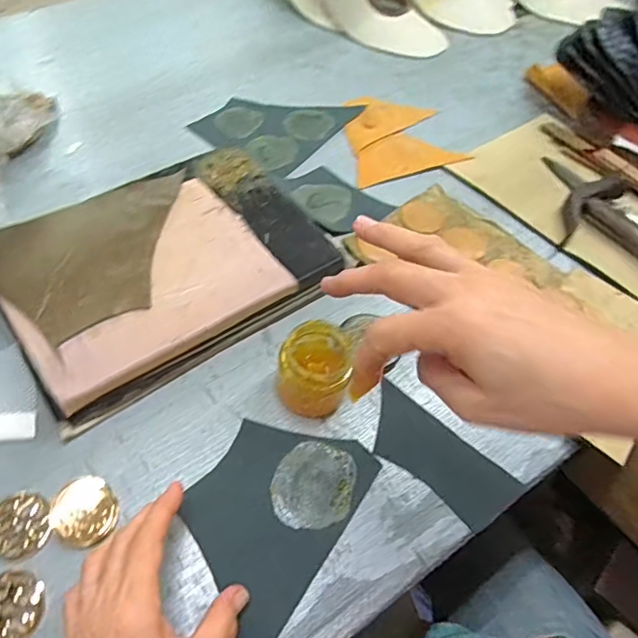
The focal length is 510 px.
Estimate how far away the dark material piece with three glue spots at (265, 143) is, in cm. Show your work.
Edge pixels: (187, 128), (363, 107)
Real size ~ 22.8 cm
Size in the image = sqrt((363 - 187)**2 + (128 - 107)**2) = 177 px
Depth = focal length * real size / size in the image = 510 * 22.8 / 177 = 65.7 cm
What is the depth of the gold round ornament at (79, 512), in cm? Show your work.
Edge pixels: (83, 475), (83, 549)
Real size ~ 5.4 cm
Size in the image = 549 - 475 = 74 px
Depth = focal length * real size / size in the image = 510 * 5.4 / 74 = 37.2 cm
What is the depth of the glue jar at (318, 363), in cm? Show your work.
Edge pixels: (315, 319), (315, 419)
Real size ~ 8.1 cm
Size in the image = 419 - 319 = 100 px
Depth = focal length * real size / size in the image = 510 * 8.1 / 100 = 41.3 cm
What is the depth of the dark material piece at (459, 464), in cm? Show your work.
Edge pixels: (381, 383), (524, 493)
Real size ~ 14.5 cm
Size in the image = sqrt((524 - 381)**2 + (493 - 383)**2) = 180 px
Depth = focal length * real size / size in the image = 510 * 14.5 / 180 = 41.1 cm
